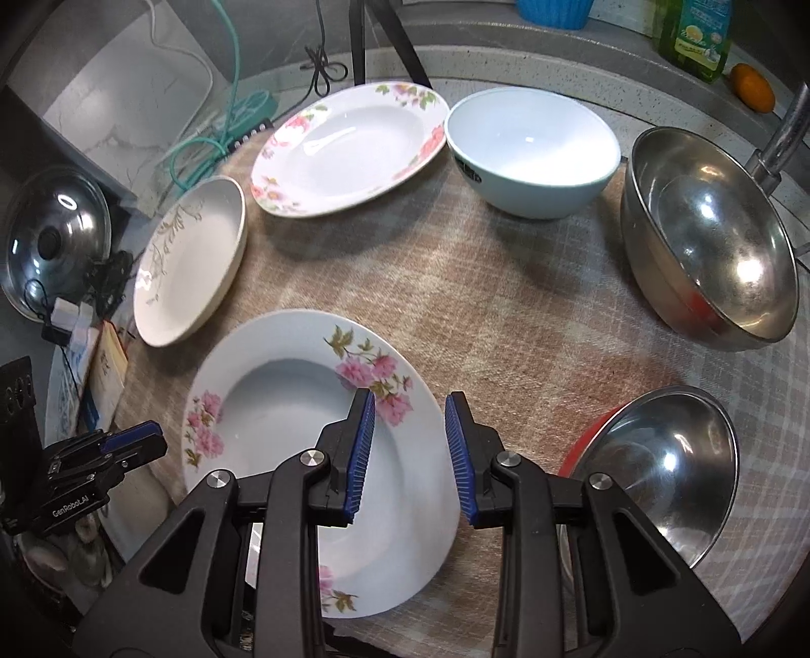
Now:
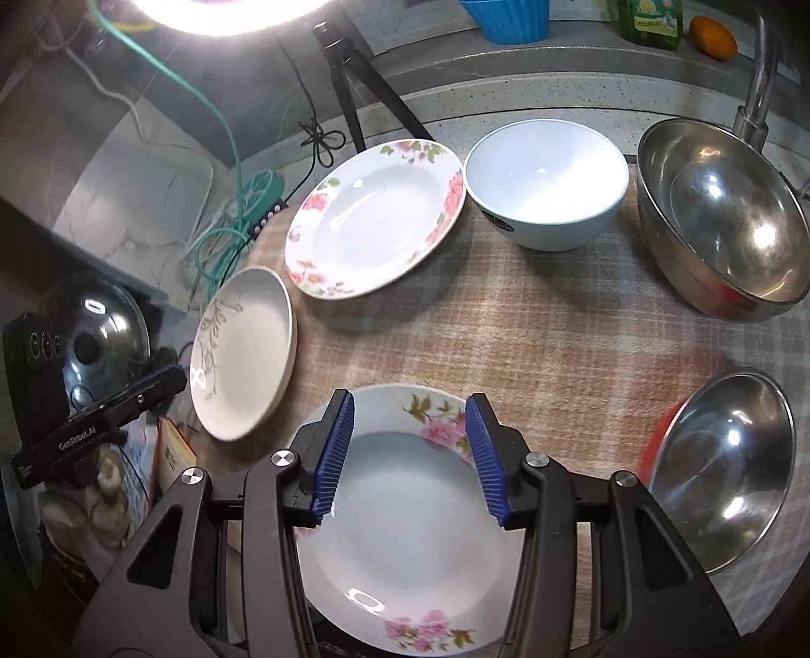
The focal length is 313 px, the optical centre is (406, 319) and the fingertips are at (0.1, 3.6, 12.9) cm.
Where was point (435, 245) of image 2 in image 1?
[399, 182]
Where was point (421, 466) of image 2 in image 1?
[331, 405]
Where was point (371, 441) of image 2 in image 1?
[286, 367]
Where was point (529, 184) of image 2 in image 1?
[513, 150]
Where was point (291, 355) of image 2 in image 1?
[232, 268]
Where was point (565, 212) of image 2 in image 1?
[541, 177]
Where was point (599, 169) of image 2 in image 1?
[590, 150]
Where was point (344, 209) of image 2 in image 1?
[323, 136]
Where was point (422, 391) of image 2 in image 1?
[347, 325]
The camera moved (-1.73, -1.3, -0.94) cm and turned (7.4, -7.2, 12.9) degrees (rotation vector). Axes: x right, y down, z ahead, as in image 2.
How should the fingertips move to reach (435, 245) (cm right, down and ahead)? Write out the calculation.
In image 1: (399, 182)
Lens distortion: too large to triangulate
Depth ≈ 20.6 cm
Right of the camera = (x − centre x) × depth ÷ focal length = (435 − 406) × 20.6 ÷ 313 = 1.9 cm
Down from the camera = (y − centre y) × depth ÷ focal length = (245 − 319) × 20.6 ÷ 313 = -4.9 cm
From the fingertips = (right, down, depth) − fingertips = (1.9, -4.9, 20.6) − (0.1, 3.6, 12.9) = (1.8, -8.5, 7.7) cm
If I closed now, would that point be between the fingertips? no
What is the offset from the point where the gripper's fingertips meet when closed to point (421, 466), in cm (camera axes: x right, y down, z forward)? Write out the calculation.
In image 1: (331, 405)
Lens distortion: too large to triangulate
Depth ≈ 18.4 cm
Right of the camera ≈ 1.0 cm
Down from the camera ≈ 9.4 cm
From the fingertips = (right, down, depth) − fingertips = (1.0, 9.4, 18.4) − (0.1, 3.6, 12.9) = (0.9, 5.8, 5.5) cm
If I closed now, would that point be between the fingertips? no
